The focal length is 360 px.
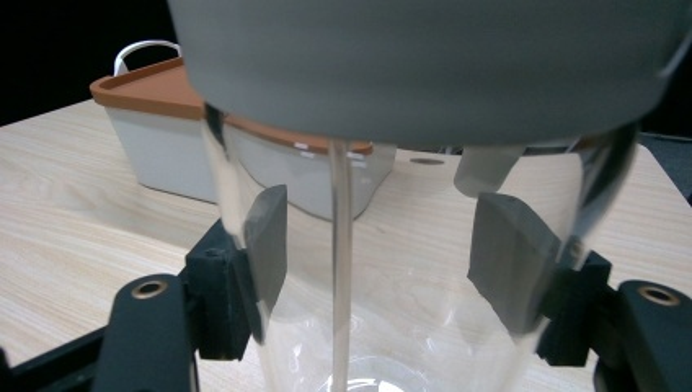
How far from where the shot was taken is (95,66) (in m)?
0.955

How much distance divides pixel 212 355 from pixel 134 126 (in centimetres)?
28.8

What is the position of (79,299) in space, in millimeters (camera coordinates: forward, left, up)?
(232, 175, -69)

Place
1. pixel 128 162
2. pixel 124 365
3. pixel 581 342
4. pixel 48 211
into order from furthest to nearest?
pixel 128 162 → pixel 48 211 → pixel 581 342 → pixel 124 365

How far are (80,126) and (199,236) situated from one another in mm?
342

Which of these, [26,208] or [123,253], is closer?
[123,253]

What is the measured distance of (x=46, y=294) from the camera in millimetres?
235

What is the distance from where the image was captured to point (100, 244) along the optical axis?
0.278 meters

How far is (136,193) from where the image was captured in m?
0.340

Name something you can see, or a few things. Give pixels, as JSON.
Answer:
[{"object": "clear wall", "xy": [408, 325]}, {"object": "cap", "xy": [425, 66]}]

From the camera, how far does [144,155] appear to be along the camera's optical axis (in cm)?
31.9

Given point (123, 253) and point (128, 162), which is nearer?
point (123, 253)

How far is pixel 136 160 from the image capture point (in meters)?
0.328

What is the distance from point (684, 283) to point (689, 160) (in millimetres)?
2223

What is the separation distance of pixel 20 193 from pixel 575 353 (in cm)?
45.1

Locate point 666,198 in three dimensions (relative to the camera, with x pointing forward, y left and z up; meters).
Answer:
(0.330, -0.301, -0.003)

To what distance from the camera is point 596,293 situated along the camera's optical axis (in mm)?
72

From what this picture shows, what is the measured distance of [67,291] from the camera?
23.8 cm
